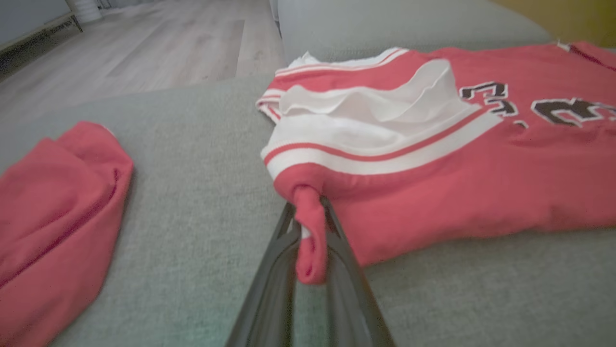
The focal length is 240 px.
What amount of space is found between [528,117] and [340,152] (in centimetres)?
15.7

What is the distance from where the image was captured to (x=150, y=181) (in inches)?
6.03

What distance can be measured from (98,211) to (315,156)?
0.124m

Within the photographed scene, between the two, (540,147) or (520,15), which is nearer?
(540,147)

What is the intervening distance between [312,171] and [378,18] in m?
0.519

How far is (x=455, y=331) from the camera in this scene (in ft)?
0.298

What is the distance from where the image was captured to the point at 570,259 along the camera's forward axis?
10.5 cm

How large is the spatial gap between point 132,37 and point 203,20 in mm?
551

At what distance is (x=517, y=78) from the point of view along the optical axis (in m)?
0.219

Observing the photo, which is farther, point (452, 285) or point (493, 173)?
point (493, 173)

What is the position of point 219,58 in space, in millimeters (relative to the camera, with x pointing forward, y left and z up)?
(1312, 499, 709)

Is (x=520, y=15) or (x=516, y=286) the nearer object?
(x=516, y=286)

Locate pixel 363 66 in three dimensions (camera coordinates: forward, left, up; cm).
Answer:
(24.8, -5.9, 12.5)

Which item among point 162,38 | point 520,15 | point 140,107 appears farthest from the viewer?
point 162,38

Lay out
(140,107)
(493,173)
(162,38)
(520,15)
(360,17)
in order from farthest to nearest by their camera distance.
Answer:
(162,38) → (520,15) → (360,17) → (140,107) → (493,173)

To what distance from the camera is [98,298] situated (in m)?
0.105

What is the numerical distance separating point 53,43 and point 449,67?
9.505ft

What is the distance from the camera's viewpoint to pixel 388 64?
247 millimetres

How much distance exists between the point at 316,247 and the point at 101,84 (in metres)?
1.625

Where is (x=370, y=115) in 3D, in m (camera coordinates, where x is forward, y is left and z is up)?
(0.155, -0.041, 0.045)

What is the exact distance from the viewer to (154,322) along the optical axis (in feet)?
0.322

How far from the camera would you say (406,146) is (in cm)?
13.8

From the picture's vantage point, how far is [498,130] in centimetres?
14.6
